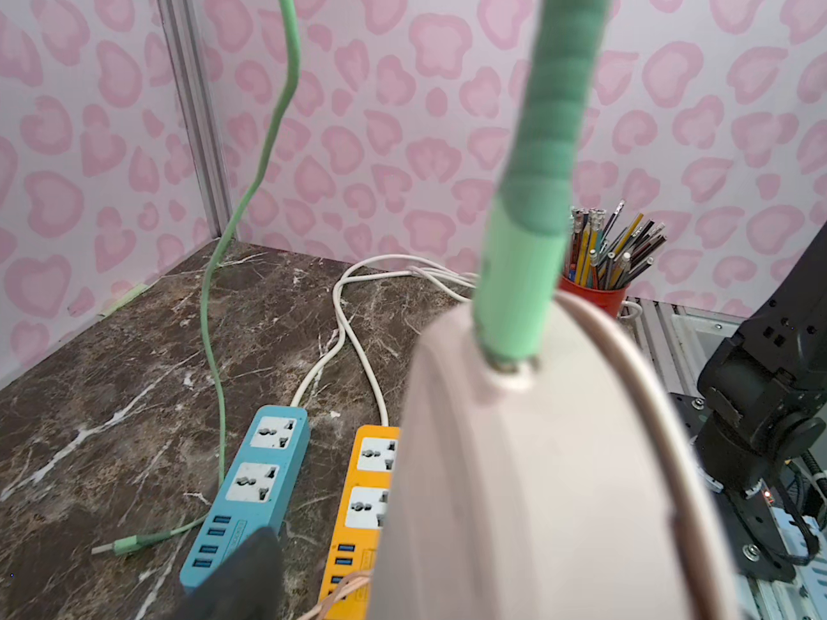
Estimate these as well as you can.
To center on the blue power strip, the arm must translate left.
Projected onto the approach axis, the distance from the fingertips to the blue power strip comes to 19.2 centimetres.
